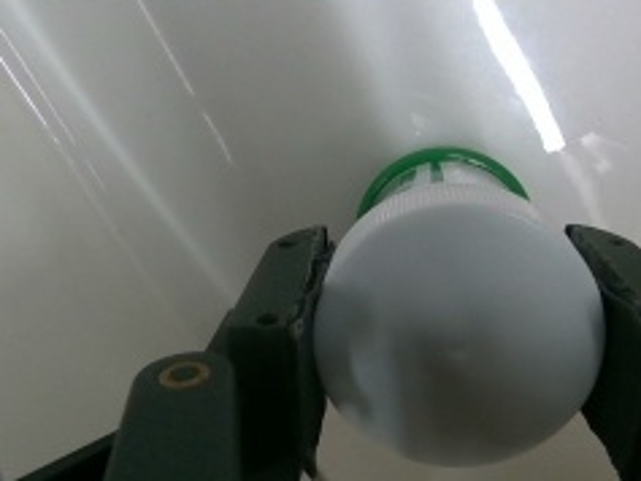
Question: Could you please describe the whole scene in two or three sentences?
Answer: A dark two-fingered gripper is positioned around an object with a round, whitish cap and a green rim visible behind it. The background is a smooth, glossy, pale surface with bright streaks of reflected light.

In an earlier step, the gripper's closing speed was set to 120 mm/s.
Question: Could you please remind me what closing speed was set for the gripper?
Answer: The closing speed was set to 120 mm/s.

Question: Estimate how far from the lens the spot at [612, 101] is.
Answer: It's about 0.121m away.

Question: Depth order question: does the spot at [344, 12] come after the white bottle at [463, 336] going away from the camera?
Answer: yep

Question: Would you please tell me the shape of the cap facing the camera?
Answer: The cap is round.

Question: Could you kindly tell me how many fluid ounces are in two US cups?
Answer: There are 16 US fluid ounces in two US cups.

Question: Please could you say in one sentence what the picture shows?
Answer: The picture shows a close-up of dark gripper fingers on either side of a capped white and green container against a shiny, pale surface.

